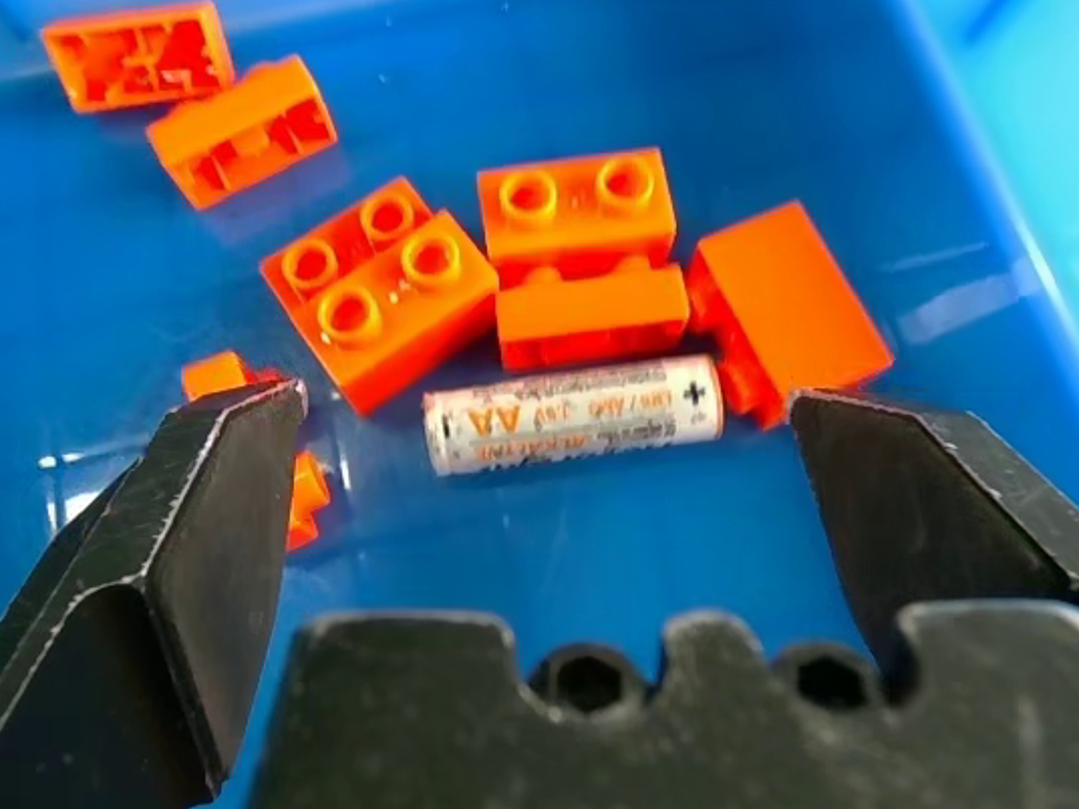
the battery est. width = 14 millimetres
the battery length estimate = 47 millimetres
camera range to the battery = 125 millimetres
